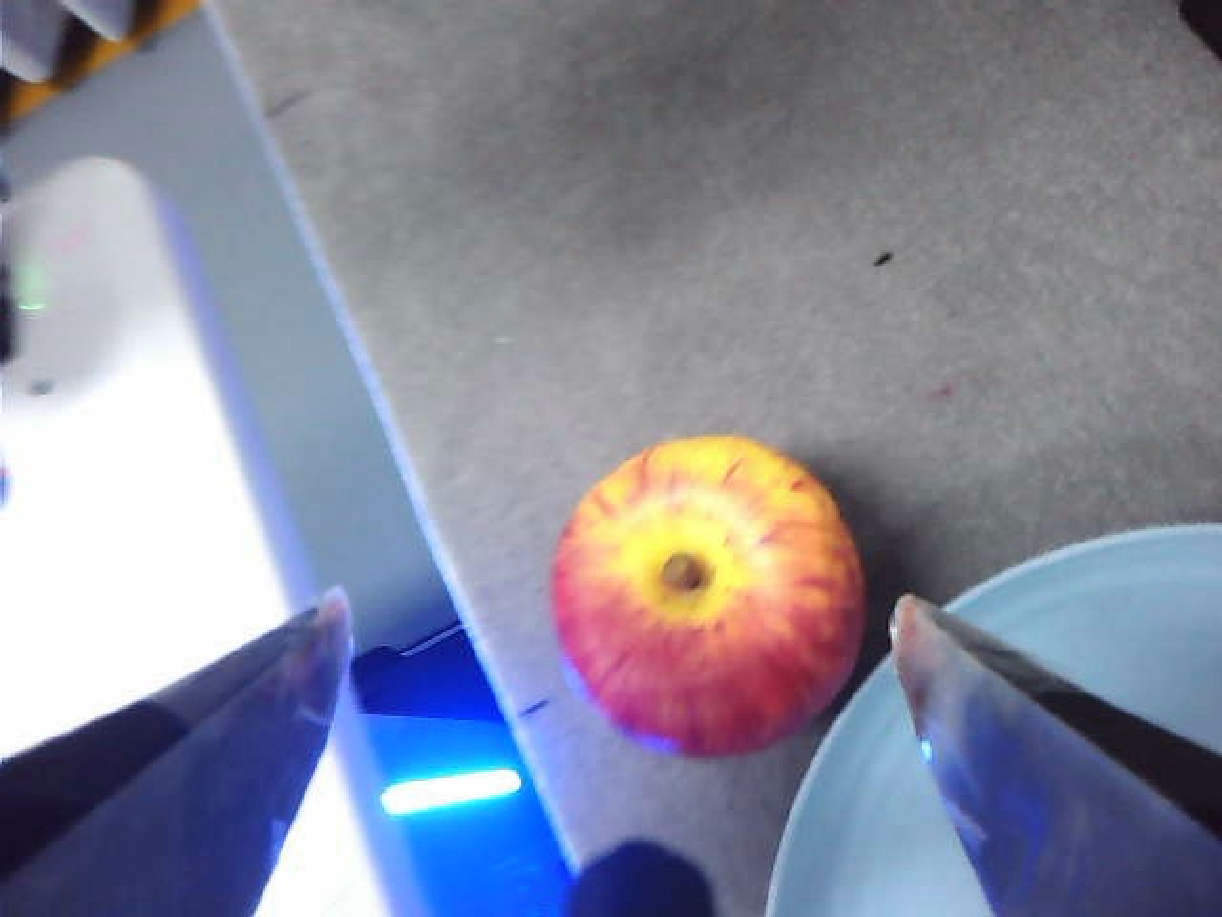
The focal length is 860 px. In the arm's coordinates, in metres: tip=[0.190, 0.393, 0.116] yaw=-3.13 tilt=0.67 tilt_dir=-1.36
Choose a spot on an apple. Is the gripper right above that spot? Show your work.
Apple: pixel (707, 591)
Where the gripper would land: (658, 643)
Gap right in the image ≈ 0.010 m
Gap up in the image ≈ 0.011 m
Image right, in the arm's axes = (cos(yaw), sin(yaw)) = (cos(-3.13), sin(-3.13)) = (-1.000, -0.012)
Image up, in the arm's axes = (-sin(yaw), cos(yaw)) = (0.012, -1.000)
Move = gap right × image right + gap up × image up = 0.010 × (-1.000, -0.012) + 0.011 × (0.012, -1.000) = (-0.010, -0.011) m
Target = tip + move = (0.190, 0.393) + (-0.010, -0.011) = (0.180, 0.382) m
Length of the move = √((-0.010)² + (-0.011)²) = 0.015 m
Lined up (within 0.02 m)? 0.015 < 0.02, so yes
